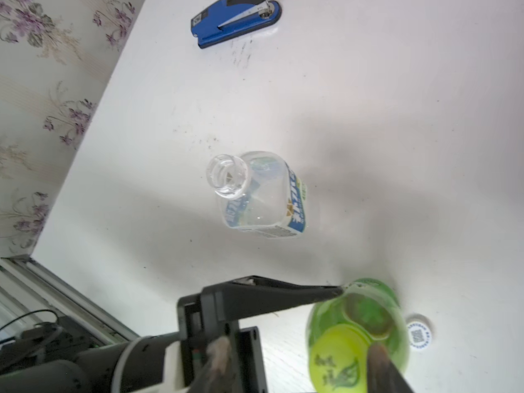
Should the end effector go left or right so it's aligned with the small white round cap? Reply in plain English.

In this image, the small white round cap sits on the gripper's right.

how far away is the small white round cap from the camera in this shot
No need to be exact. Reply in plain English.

From where the picture was taken, the small white round cap is about 12 in away.

